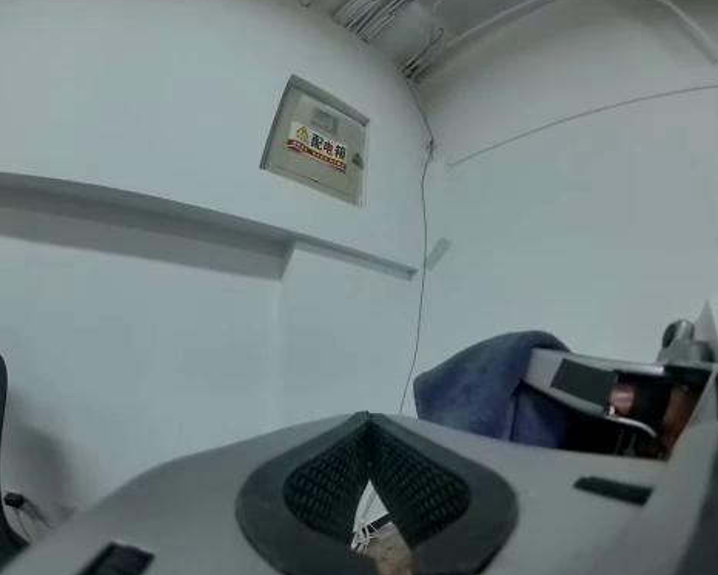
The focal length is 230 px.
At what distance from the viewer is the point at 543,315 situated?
78.0 cm

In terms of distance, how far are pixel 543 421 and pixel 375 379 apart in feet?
3.335

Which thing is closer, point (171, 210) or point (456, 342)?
point (171, 210)

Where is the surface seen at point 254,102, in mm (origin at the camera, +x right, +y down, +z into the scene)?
(-406, -718, 735)

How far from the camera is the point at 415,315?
49.89 inches

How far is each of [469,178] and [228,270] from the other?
1250mm

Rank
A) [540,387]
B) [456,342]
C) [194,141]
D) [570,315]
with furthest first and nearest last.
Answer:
[456,342]
[570,315]
[194,141]
[540,387]

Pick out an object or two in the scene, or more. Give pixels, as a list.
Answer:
- cloth [486, 384]

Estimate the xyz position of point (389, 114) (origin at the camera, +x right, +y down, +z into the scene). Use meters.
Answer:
(0.168, -1.029, 1.206)

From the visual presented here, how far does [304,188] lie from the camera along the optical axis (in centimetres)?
84.4

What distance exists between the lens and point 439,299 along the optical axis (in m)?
1.170

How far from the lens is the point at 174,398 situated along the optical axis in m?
0.648

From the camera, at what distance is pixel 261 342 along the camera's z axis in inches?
33.90

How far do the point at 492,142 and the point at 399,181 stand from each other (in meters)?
0.559

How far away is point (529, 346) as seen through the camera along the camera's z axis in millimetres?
129

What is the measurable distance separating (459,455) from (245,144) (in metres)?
0.964

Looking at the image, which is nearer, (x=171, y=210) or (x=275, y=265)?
(x=171, y=210)

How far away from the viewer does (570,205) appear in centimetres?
73.5
